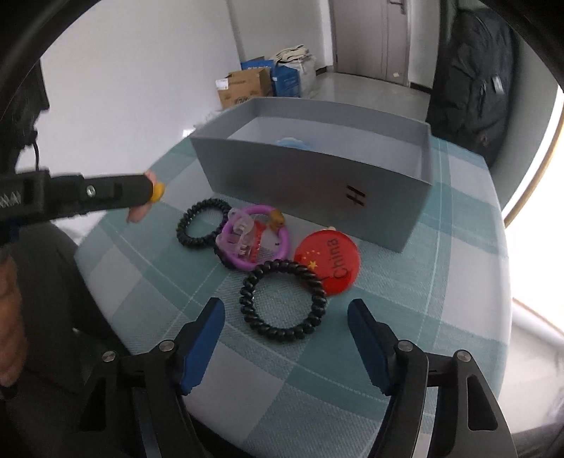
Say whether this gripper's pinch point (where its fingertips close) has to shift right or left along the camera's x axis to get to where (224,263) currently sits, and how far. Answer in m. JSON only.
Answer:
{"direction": "left", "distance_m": 0.043}

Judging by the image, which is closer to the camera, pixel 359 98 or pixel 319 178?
pixel 319 178

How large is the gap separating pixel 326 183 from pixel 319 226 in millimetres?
42

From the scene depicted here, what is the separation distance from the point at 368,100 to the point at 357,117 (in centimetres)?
162.1

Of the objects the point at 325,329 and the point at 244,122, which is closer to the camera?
the point at 325,329

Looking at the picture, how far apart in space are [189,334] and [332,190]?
0.111 m

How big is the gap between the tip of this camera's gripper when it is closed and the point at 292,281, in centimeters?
1.7

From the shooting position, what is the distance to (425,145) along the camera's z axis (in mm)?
135

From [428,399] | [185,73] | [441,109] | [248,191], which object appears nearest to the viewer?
[428,399]

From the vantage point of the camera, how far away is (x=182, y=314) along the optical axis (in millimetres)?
133

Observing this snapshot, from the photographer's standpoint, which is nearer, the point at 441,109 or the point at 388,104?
the point at 441,109

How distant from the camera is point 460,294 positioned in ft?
0.377

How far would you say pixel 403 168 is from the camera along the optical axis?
0.586ft

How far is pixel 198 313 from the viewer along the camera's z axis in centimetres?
13.3

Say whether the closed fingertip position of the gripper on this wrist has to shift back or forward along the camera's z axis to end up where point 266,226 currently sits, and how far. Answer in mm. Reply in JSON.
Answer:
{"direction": "forward", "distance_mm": 40}

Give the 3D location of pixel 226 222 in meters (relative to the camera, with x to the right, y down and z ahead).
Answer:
(-0.048, -0.018, 0.166)

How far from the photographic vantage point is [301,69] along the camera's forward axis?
3.660 ft

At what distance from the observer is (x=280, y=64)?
107.5 cm

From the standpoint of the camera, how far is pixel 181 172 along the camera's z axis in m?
0.235

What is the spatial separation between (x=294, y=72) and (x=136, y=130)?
3.333 feet

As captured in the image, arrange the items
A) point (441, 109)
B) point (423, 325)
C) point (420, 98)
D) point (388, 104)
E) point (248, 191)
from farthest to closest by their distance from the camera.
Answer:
point (420, 98) → point (388, 104) → point (441, 109) → point (248, 191) → point (423, 325)

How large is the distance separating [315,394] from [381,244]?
107 millimetres

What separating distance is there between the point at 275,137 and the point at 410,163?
0.148m

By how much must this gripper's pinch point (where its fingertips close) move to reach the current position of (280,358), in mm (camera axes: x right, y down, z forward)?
(-5, 29, -17)

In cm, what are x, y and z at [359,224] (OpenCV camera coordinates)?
(4.8, -1.4, 14.1)

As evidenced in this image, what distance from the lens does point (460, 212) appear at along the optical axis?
15.4cm

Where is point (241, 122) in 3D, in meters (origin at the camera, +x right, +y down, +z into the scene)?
(-0.048, -0.128, 0.199)
